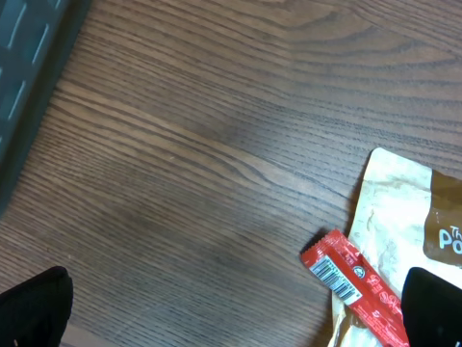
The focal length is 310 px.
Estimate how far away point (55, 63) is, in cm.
21.9
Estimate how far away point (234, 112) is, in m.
0.226
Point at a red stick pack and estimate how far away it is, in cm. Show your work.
Location: (333, 259)
Edges: (349, 306), (379, 276)
Size in the image = √((379 − 349)² + (306 − 276)²) = 42 px
True size ≈ 2.7 cm
Distance = focal length × true size ÷ size in the image = 310 × 2.7 ÷ 42 = 19.9 cm
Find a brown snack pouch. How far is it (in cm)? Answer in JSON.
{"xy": [438, 223], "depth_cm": 20.1}
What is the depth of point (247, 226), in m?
0.221
